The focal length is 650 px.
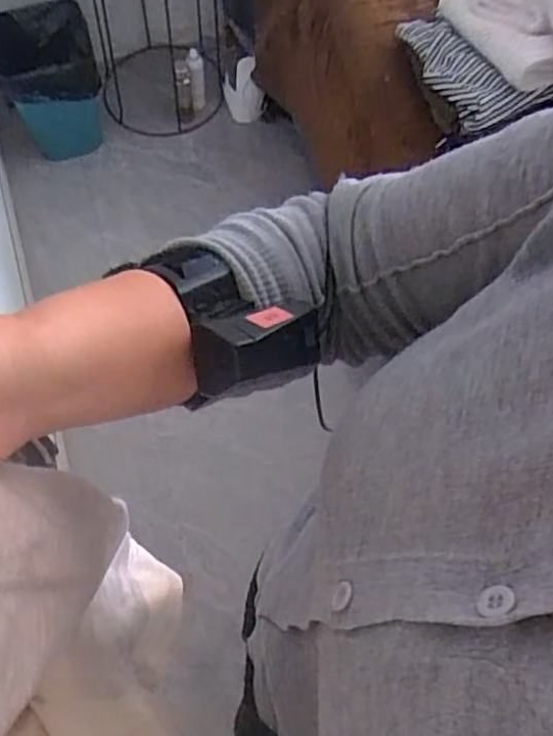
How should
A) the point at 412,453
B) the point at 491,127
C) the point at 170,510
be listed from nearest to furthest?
the point at 412,453, the point at 491,127, the point at 170,510

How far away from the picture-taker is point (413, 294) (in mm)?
338

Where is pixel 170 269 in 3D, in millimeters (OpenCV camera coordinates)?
(-51, -45, 311)

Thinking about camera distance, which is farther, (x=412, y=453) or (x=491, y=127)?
(x=491, y=127)

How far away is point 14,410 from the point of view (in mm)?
245

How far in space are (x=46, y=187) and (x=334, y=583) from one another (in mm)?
1610

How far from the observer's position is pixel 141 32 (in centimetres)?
185.1

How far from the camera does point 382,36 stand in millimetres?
1397

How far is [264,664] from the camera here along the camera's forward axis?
37.5cm

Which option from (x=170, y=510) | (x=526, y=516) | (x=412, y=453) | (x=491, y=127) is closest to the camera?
(x=526, y=516)

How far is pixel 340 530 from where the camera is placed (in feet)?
0.884

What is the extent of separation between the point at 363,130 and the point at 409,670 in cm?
139.3

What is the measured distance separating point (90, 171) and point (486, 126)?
0.985m

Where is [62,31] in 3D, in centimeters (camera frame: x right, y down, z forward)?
(-51.0, -78.6, 158.8)

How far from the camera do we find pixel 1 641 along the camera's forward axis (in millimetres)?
226

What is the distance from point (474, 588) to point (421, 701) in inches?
1.63

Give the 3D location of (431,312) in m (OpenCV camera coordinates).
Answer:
(0.077, -0.026, 0.340)

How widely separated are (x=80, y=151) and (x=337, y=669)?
183.1cm

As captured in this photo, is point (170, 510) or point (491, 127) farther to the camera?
point (170, 510)

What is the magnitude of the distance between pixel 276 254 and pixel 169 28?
1782 mm

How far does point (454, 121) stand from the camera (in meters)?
1.217

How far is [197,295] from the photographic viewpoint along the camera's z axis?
1.033ft

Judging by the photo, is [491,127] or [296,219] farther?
[491,127]
